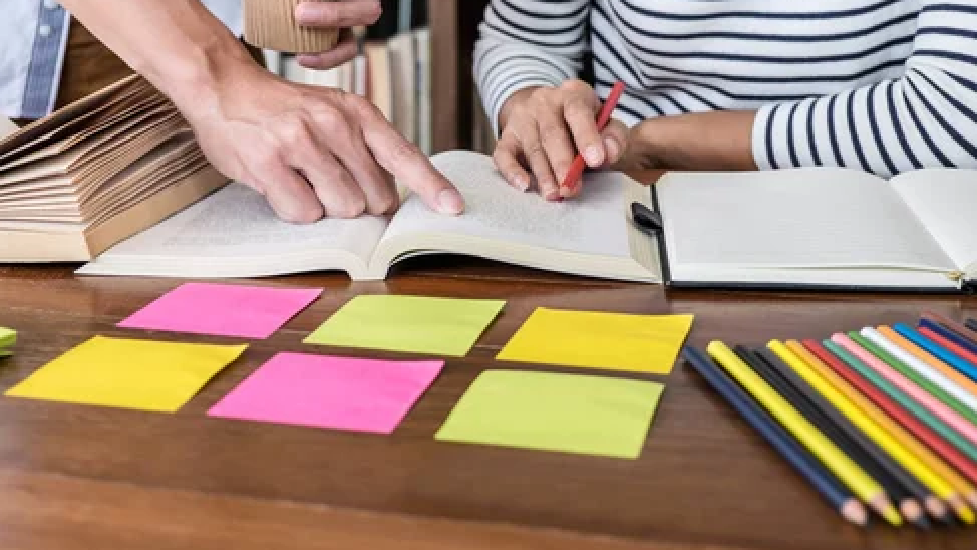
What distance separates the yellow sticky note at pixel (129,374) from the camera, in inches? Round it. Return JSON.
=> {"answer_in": 29}
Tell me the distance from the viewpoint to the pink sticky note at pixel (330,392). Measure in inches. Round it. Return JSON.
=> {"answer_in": 28}
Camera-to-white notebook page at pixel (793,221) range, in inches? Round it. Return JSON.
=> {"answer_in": 36}
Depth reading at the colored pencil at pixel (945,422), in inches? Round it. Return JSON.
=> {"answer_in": 25}
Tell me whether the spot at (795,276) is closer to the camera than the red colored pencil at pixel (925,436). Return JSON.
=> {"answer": false}
